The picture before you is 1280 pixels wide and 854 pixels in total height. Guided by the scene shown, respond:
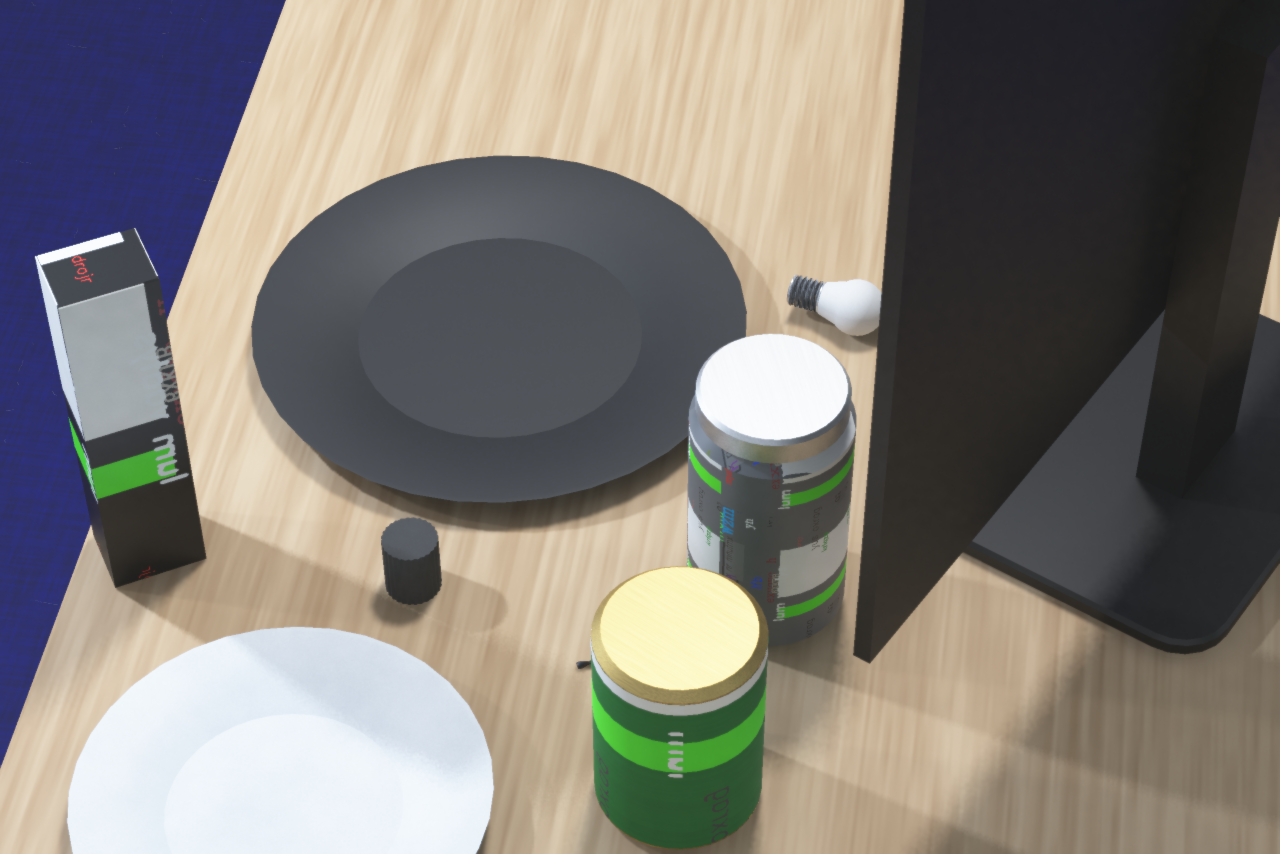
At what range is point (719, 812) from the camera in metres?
1.256

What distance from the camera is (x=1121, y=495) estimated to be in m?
1.402

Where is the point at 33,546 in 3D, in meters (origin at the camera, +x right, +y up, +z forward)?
(-0.478, -0.094, 2.312)

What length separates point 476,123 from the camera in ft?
5.272

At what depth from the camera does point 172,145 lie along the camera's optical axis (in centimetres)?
264.3

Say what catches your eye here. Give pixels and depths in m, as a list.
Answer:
- bulb (839,302): 1.475 m
- plate (495,327): 1.491 m

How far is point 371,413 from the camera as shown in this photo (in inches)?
56.84

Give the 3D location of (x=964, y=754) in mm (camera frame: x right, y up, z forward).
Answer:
(145, -146, 1309)

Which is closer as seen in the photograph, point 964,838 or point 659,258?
point 964,838

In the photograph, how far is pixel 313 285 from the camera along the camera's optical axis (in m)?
1.502

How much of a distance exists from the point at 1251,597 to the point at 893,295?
39.3cm

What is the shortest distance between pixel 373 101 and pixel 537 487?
1.042 feet

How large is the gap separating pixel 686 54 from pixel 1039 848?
0.561 meters

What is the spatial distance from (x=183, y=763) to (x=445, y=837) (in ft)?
0.420

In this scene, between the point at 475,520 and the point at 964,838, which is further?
the point at 475,520

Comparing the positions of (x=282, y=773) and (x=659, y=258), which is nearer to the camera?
(x=282, y=773)

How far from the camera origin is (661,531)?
140.1cm

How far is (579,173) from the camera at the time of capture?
155.6 centimetres
